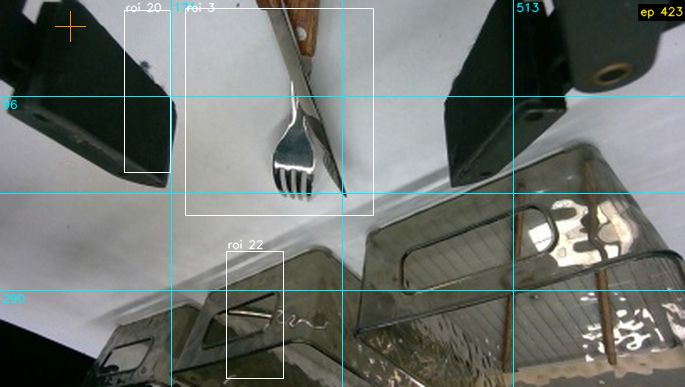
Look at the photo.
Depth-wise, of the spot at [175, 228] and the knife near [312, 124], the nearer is the knife near [312, 124].
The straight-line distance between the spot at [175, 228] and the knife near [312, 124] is 16 centimeters.
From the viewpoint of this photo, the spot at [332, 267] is 28 centimeters away.
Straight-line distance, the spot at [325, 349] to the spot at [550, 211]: 15 centimeters.
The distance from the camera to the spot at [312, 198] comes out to 25 centimeters.
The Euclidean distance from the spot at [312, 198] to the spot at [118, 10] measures 15 centimeters.
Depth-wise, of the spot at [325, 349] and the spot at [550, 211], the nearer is the spot at [550, 211].
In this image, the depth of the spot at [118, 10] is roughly 18 centimeters.
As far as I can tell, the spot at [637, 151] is 19 centimeters from the camera.
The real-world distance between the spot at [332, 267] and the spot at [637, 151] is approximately 20 centimeters.
